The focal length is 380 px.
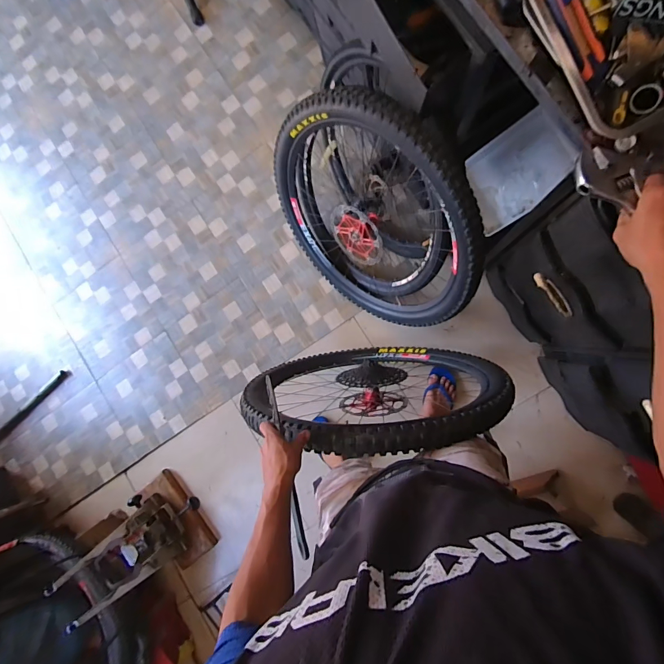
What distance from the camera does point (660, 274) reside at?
1.319 feet

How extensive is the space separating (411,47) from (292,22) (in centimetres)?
100.2

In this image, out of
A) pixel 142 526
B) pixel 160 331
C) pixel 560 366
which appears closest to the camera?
pixel 560 366

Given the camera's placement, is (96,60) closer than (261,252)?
No

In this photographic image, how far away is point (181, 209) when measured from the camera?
1587mm

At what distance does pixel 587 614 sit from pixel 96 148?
2.095 meters

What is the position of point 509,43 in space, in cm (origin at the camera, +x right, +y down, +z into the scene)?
(27.2, -44.4, 57.8)

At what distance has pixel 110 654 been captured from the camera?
121.7 cm

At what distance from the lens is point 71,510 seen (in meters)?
1.658

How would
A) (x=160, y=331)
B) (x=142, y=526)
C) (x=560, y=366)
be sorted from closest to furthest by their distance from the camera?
(x=560, y=366) → (x=142, y=526) → (x=160, y=331)

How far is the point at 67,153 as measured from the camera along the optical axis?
66.32 inches

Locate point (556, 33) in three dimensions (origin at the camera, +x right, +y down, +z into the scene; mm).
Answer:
(277, -368, 464)

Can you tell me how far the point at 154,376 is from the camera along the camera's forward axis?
1.585m

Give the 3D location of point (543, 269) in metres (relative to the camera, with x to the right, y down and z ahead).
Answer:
(0.484, -0.144, 0.862)

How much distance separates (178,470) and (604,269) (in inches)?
62.55

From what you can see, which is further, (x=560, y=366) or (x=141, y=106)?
(x=141, y=106)

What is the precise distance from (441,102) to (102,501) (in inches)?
75.30

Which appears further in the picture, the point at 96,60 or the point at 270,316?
the point at 96,60

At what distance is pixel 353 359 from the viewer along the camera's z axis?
137.4 centimetres

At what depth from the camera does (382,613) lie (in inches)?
9.85

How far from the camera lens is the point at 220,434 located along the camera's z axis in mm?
1541

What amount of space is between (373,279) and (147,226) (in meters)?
1.004

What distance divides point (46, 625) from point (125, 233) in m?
1.419
